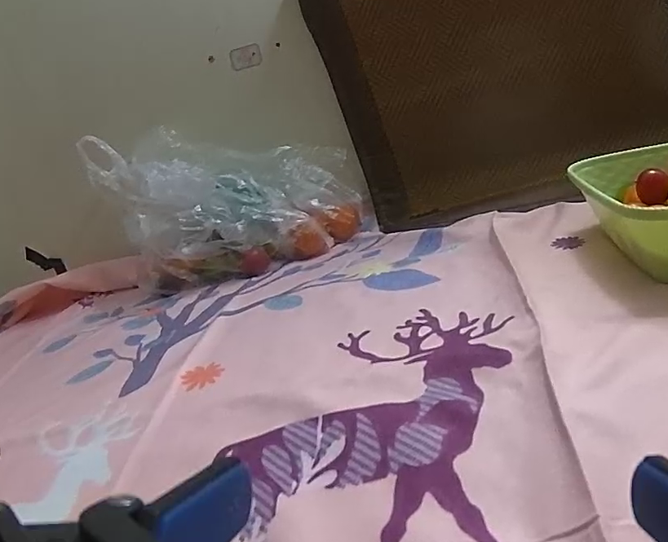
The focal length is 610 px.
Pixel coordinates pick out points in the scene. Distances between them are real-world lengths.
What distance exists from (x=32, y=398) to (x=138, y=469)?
0.21 m

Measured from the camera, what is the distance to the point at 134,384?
423 mm

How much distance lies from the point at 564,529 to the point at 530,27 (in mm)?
504

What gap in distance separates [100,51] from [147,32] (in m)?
0.07

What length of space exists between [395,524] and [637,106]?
0.51 meters

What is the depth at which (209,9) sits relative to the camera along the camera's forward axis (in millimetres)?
619

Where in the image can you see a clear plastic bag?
(223, 214)

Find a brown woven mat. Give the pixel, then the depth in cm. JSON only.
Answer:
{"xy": [509, 46], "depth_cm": 55.9}

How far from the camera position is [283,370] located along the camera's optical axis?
1.220ft

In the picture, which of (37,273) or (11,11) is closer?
(11,11)

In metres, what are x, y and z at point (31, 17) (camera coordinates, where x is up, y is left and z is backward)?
(0.322, 0.396, -0.656)

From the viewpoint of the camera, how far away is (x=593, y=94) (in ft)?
1.82

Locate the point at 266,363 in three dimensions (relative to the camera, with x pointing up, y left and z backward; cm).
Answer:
(-5.9, 4.5, -39.0)

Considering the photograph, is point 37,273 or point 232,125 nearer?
point 232,125

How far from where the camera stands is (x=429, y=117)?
603 millimetres

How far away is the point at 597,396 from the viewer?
24.4 centimetres

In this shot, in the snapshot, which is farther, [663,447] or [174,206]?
[174,206]

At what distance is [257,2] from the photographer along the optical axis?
60.8cm

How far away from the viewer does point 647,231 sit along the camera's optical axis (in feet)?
1.02
